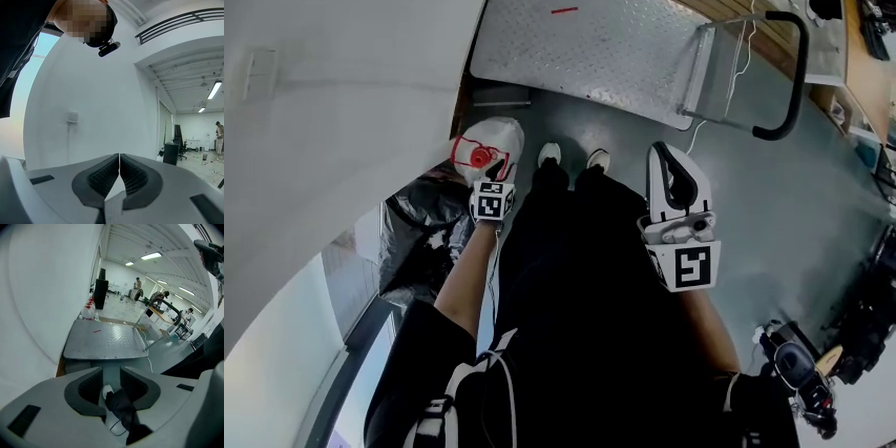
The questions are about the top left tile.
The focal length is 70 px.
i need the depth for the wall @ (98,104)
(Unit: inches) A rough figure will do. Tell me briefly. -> The wall @ (98,104) sits 29 in from the camera.
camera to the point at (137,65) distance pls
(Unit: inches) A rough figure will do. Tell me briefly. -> The z-distance from the camera to the point at (137,65) is 50 in.
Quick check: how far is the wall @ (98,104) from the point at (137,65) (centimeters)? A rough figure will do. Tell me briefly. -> Between the wall @ (98,104) and the point at (137,65), the distance is 117 cm.
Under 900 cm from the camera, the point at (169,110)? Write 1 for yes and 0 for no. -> 1
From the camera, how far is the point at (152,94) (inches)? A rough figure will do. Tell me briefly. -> The distance between the lens and the point at (152,94) is 64 in.
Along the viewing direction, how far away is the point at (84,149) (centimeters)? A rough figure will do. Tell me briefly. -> Relative to the camera, the point at (84,149) sits at a depth of 60 cm.
